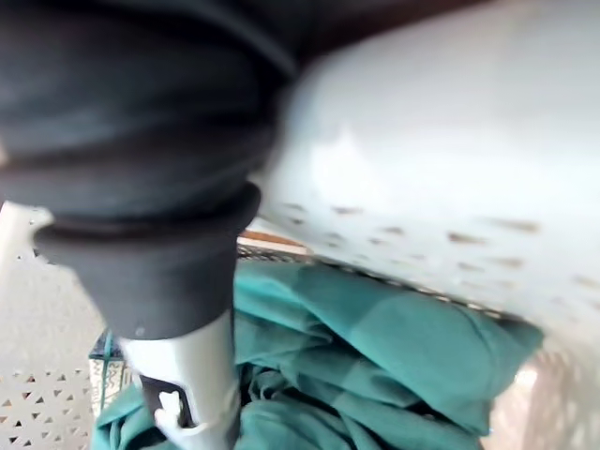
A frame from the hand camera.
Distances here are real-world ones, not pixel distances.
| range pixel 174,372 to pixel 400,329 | 86mm |
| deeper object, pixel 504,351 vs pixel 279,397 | pixel 279,397 |
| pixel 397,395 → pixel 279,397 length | 52mm |
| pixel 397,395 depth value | 118mm |
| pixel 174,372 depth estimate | 65mm |
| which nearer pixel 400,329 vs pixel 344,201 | pixel 344,201 |
